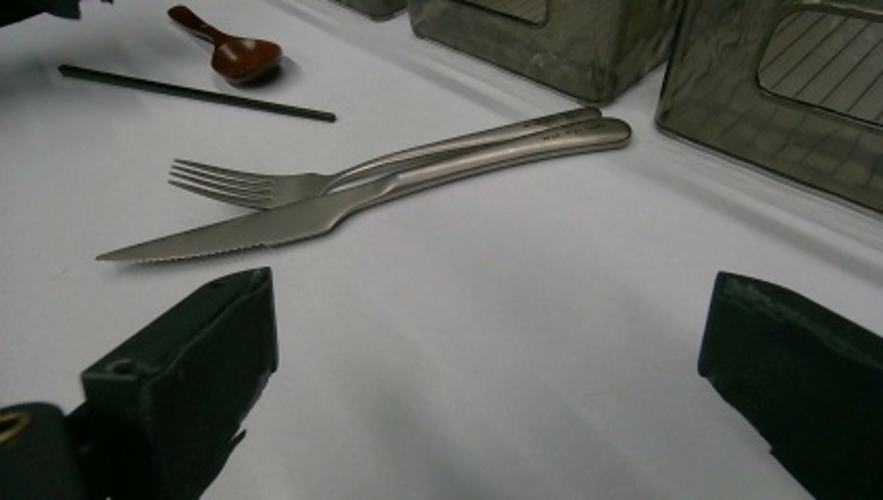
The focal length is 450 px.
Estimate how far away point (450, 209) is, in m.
0.185
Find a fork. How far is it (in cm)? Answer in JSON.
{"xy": [261, 192], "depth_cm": 20.3}
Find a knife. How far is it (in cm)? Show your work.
Location: (305, 219)
Edge pixels: (149, 262), (630, 127)
Size in pixels = sqrt((630 - 149)^2 + (262 - 127)^2) = 500 px
True size ≈ 20.9 cm
Distance = focal length * true size / size in pixels = 450 * 20.9 / 500 = 18.8 cm
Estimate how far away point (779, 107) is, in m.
0.162
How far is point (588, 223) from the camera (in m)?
0.170
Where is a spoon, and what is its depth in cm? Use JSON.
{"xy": [246, 57], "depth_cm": 27.1}
